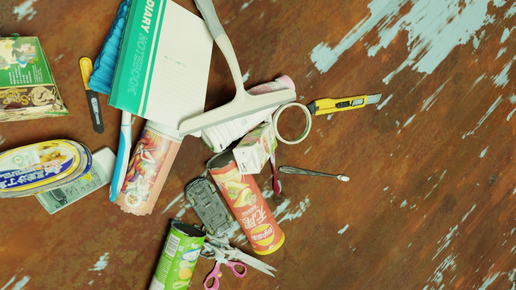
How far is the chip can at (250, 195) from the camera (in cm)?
72.0
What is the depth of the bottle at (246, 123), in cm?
68.4
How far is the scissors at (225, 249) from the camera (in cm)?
73.2
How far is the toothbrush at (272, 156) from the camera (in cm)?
75.2
